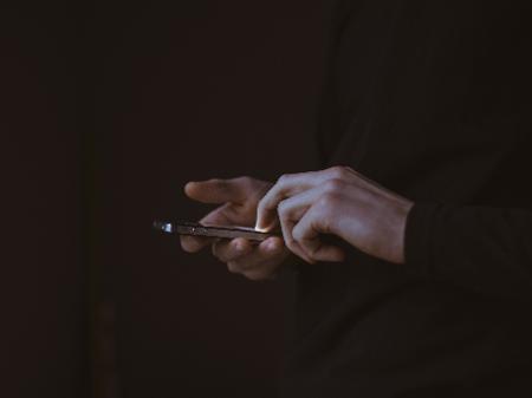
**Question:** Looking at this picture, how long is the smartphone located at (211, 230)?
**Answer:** ~13.8 centimetres

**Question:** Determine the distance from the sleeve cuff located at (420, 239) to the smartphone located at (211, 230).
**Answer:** ~27.8 centimetres

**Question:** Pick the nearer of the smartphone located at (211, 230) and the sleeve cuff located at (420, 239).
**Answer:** the sleeve cuff

